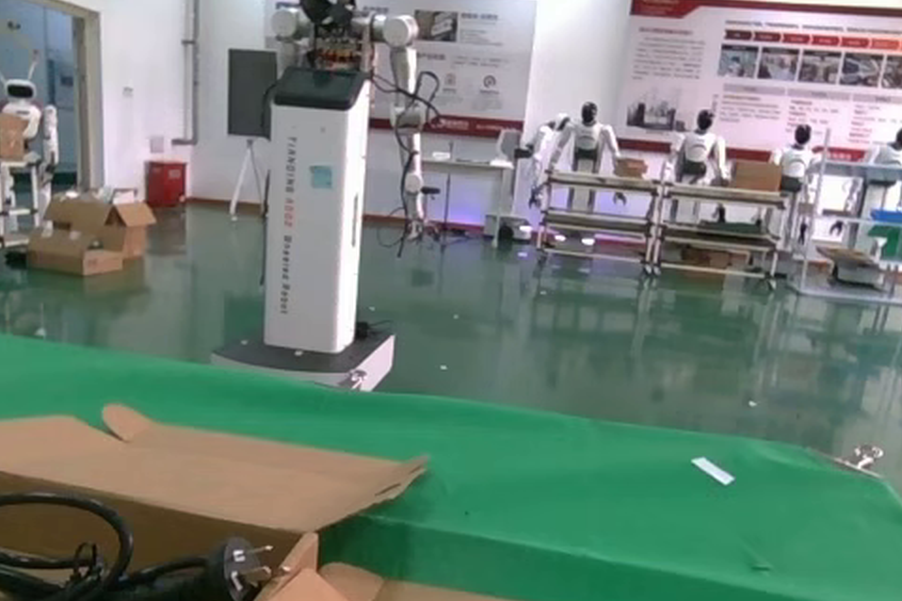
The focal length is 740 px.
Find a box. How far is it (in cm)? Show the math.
Position in the image: (750, 176)
Edge pixels: (734, 173), (780, 178)
Span in the image = √((780 - 734)² + (178 - 173)²) = 46 px
True span ≈ 34.5 cm
Distance = focal length × true span / span in the image = 740 × 34.5 / 46 = 555.0 cm
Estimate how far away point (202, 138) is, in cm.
703.2
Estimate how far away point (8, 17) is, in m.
5.450
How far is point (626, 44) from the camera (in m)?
6.197
